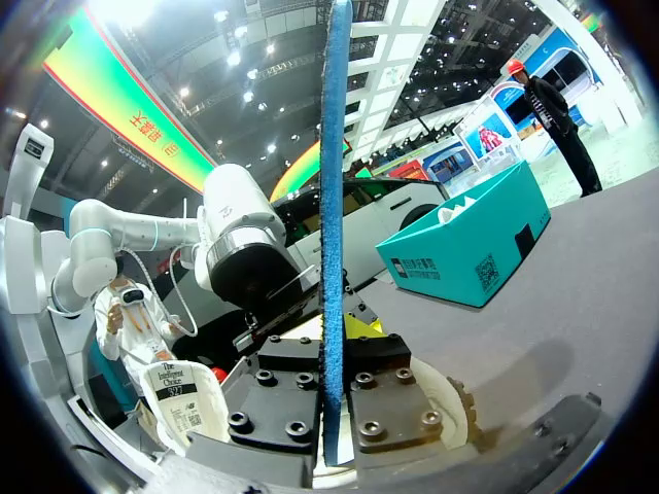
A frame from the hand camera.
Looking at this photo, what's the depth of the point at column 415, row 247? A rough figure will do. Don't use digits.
thirty-eight centimetres

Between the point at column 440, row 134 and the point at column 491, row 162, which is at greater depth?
the point at column 440, row 134

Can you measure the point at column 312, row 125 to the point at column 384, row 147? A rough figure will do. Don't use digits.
two hundred sixty-nine centimetres

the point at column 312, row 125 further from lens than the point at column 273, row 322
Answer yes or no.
yes

